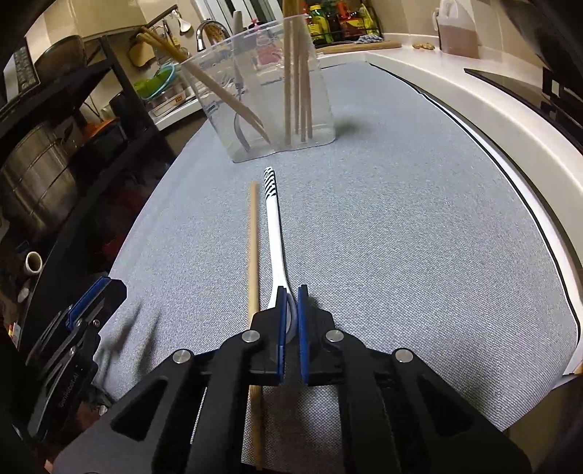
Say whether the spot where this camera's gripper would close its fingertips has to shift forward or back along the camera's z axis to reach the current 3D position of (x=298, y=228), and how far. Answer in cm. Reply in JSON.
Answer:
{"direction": "forward", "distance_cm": 4.2}

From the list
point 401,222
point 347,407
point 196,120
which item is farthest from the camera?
point 196,120

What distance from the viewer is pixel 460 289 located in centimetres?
10.2

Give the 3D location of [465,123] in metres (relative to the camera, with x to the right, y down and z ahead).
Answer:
(0.219, -0.143, 0.187)

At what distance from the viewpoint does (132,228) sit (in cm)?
27.7

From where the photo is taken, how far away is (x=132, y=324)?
0.159 m

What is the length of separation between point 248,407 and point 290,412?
0.025m

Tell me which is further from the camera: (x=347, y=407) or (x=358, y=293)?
(x=358, y=293)

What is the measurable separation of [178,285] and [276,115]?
0.205 metres

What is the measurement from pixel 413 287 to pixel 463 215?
0.243ft

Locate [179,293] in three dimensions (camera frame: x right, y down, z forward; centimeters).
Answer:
(-9.3, 4.6, 16.7)

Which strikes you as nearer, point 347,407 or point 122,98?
point 347,407

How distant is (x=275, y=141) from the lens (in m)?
0.252

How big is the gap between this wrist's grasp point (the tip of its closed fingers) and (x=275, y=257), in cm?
3.8

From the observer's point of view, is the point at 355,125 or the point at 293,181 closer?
the point at 293,181

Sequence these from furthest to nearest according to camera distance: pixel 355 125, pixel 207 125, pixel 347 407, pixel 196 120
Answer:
pixel 196 120
pixel 207 125
pixel 355 125
pixel 347 407

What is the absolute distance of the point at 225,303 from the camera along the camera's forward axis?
0.487ft

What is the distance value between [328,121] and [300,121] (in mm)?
32

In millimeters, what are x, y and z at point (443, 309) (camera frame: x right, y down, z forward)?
(86, 40, 99)

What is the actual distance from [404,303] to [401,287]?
0.010 m

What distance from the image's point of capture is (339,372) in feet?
0.212

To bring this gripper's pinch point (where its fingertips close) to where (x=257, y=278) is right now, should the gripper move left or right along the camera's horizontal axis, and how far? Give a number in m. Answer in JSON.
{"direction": "left", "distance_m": 0.024}

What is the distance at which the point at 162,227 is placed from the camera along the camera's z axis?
24.1 centimetres

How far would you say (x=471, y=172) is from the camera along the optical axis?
0.148m

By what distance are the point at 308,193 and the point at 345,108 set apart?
0.205 metres

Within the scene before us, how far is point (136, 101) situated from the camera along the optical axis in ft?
1.896

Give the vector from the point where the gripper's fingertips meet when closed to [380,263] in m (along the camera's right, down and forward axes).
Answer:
(0.055, -0.021, 0.003)
